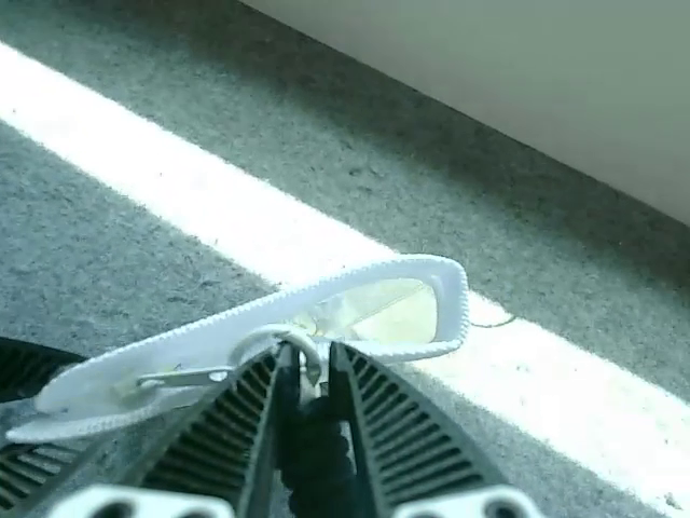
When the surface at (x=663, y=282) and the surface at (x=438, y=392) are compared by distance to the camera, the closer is the surface at (x=438, y=392).
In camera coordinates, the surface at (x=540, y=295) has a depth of 0.392 m.
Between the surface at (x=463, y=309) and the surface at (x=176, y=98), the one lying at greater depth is the surface at (x=176, y=98).
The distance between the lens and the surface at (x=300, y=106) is 0.445 m.
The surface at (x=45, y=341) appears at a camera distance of 0.307 m.
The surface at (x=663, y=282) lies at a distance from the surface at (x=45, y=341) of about 0.479 m.
